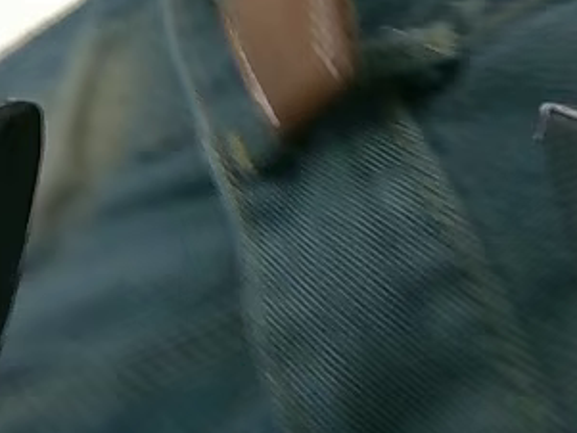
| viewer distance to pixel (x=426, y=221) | 16.1cm |
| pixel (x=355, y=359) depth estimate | 15.3cm |
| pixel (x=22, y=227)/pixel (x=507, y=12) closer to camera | pixel (x=22, y=227) |
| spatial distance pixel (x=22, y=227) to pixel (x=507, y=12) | 14.1cm |
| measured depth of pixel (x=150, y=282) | 21.2cm |
